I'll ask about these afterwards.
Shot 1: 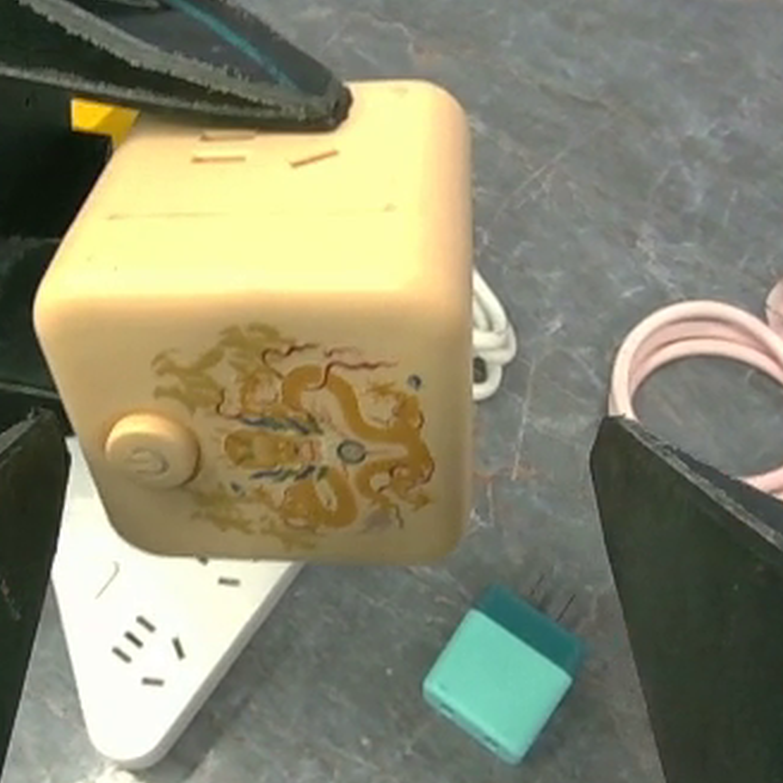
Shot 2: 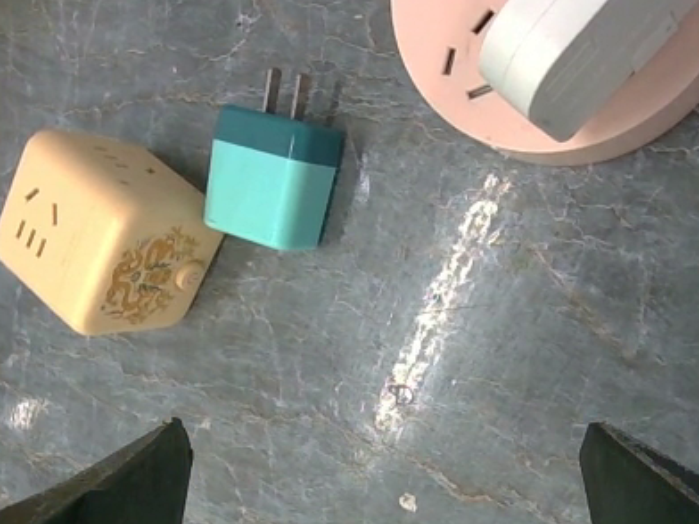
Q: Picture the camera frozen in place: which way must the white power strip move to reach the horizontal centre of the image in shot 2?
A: left
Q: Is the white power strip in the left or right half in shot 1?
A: left
